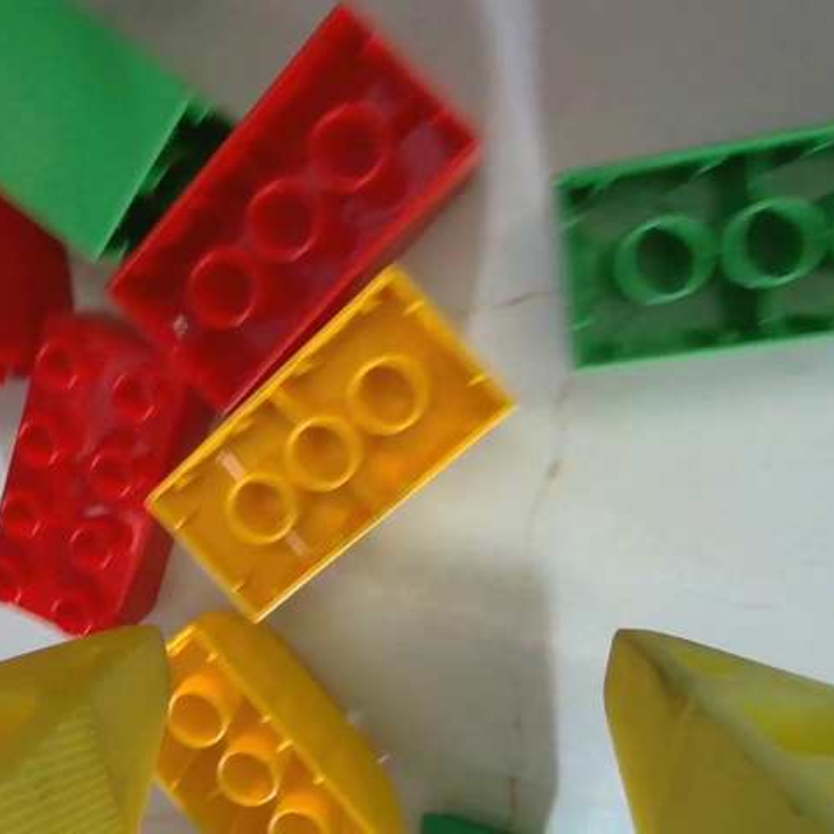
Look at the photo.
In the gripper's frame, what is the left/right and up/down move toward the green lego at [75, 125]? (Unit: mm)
The gripper should go 51mm to the left and 65mm up.

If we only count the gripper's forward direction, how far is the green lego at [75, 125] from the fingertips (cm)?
Something like 4.9cm.

